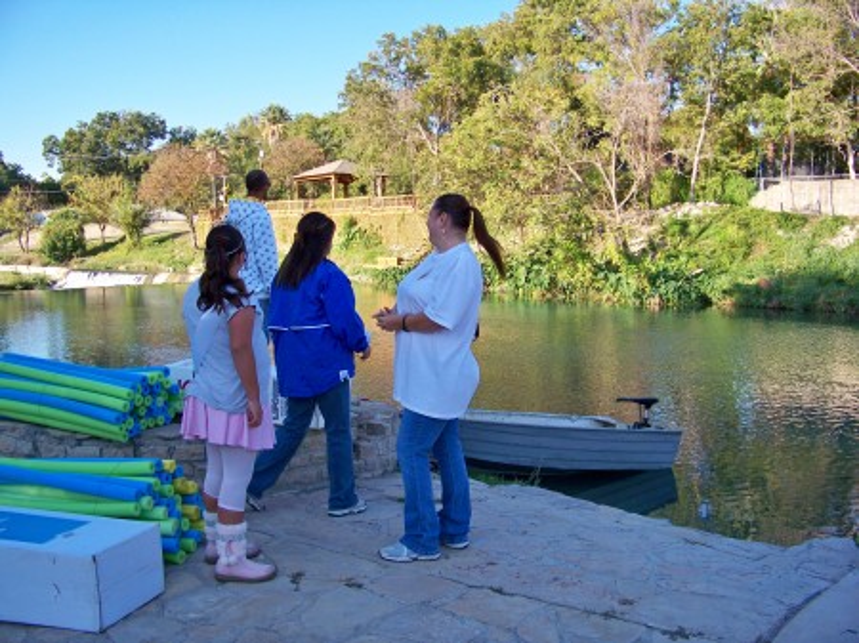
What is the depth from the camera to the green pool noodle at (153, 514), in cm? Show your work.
Edges: (139, 516), (169, 516)
Actual span across the line of sight ≈ 12.2 cm
Apparent span = 169 − 139 = 30 px
Focal length ≈ 860 px
Depth = focal length × actual span / apparent span = 860 × 12.2 / 30 = 349.7 cm
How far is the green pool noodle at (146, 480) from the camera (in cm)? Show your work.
Edges: (120, 477), (165, 494)
Actual span across the line of sight ≈ 19.9 cm
Apparent span = √((165 − 120)² + (494 − 477)²) = 48 px
Depth = focal length × actual span / apparent span = 860 × 19.9 / 48 = 356.5 cm
